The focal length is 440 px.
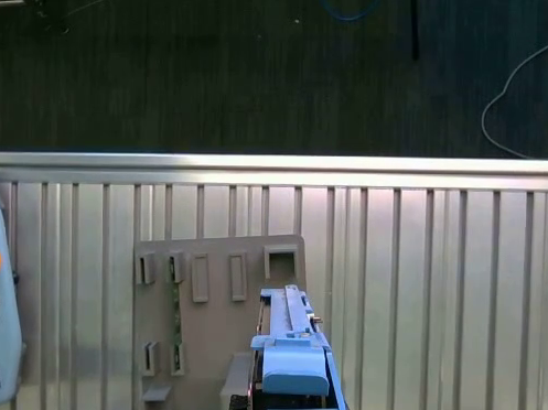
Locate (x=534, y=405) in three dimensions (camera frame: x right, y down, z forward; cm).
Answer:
(32.1, 24.7, 52.6)

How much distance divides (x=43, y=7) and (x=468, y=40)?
127.9 centimetres

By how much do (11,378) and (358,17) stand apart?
1.34m

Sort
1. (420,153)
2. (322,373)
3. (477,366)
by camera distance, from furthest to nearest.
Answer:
(420,153) → (477,366) → (322,373)

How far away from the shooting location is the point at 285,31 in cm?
140.1

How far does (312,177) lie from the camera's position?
53.7 centimetres

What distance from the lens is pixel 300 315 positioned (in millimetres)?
159

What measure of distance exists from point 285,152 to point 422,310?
3.000 ft

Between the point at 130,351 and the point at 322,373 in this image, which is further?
the point at 130,351

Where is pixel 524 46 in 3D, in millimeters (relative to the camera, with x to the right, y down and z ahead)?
(776, -490, 1396)

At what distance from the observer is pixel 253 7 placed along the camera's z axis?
140.5cm

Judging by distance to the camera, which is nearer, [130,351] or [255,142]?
[130,351]

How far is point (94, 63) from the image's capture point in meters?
1.40

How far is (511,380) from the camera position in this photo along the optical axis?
20.77 inches

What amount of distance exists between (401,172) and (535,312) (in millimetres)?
237

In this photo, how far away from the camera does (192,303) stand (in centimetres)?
51.8

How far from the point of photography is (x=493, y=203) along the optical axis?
53.4 cm

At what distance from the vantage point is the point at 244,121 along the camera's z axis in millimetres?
1388

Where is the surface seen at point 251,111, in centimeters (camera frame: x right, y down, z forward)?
(-7.0, -29.1, 139.0)

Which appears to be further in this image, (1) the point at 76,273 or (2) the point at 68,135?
(2) the point at 68,135

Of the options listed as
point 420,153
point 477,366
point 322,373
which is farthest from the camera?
point 420,153

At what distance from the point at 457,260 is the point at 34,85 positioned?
1.39 metres

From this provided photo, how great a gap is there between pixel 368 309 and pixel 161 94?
3.588 feet
